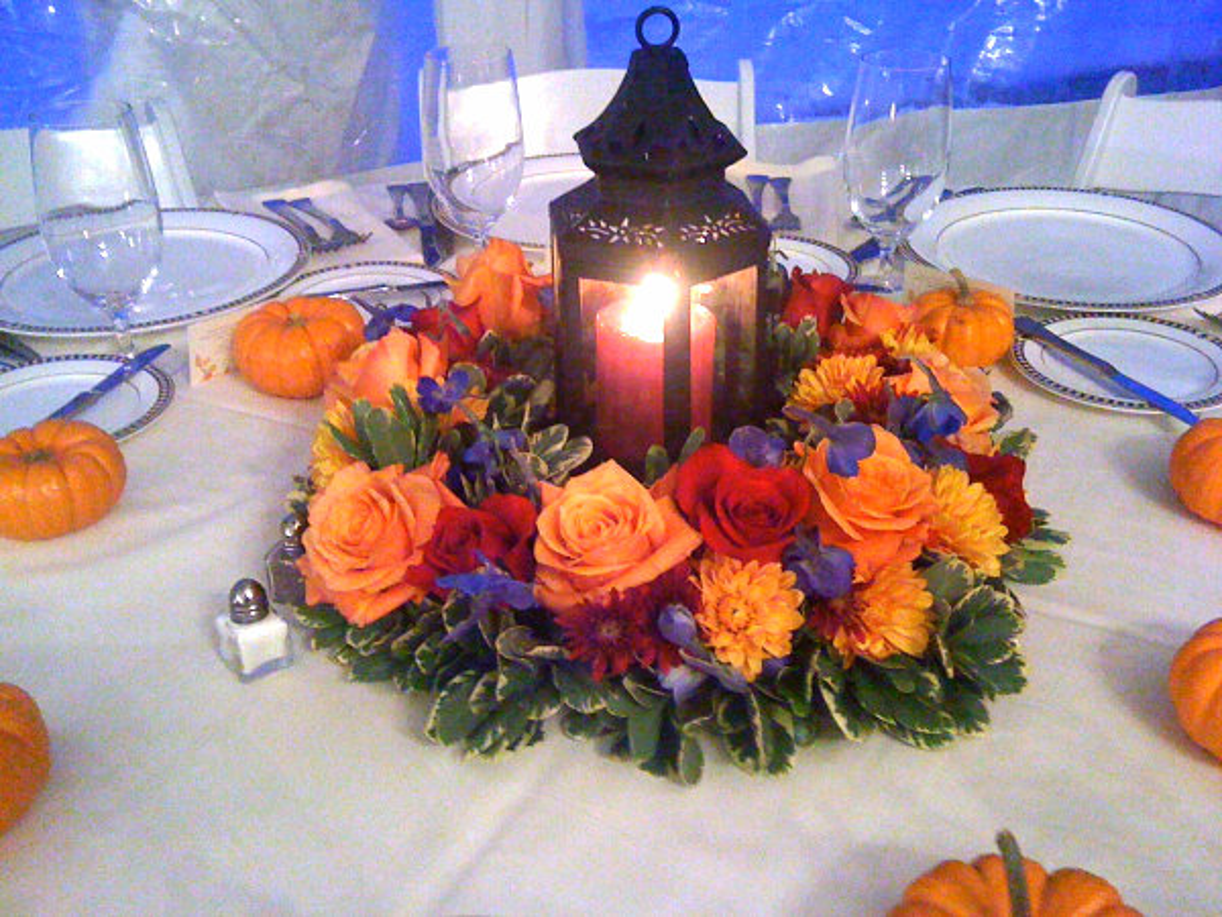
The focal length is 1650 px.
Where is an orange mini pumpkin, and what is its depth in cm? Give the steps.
Position in the image: (296, 343)
Endpoints: (237, 365), (361, 318)
Size in pixels = √((361 - 237)² + (365 - 318)²) = 133 px
Actual size ≈ 9.9 cm
Depth = focal length · actual size / size in pixels = 1650 · 9.9 / 133 = 122.8 cm
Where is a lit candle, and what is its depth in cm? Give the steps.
Position in the image: (644, 369)
Endpoints: (624, 463), (664, 278)
Size in pixels = √((664 - 624)² + (463 - 278)²) = 189 px
Actual size ≈ 11.8 cm
Depth = focal length · actual size / size in pixels = 1650 · 11.8 / 189 = 103.0 cm
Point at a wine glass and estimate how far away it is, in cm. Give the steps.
Position in the image: (98, 206)
Endpoints: (78, 109), (129, 355)
Size in pixels = √((129 - 78)² + (355 - 109)²) = 251 px
Actual size ≈ 18.1 cm
Depth = focal length · actual size / size in pixels = 1650 · 18.1 / 251 = 119.0 cm
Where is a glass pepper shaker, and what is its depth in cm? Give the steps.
Position in the image: (286, 567)
Endpoints: (284, 614), (290, 514)
Size in pixels = √((290 - 284)² + (614 - 514)²) = 100 px
Actual size ≈ 6.1 cm
Depth = focal length · actual size / size in pixels = 1650 · 6.1 / 100 = 100.7 cm
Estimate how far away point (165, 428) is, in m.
1.218
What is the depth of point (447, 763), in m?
0.929
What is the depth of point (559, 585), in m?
0.928
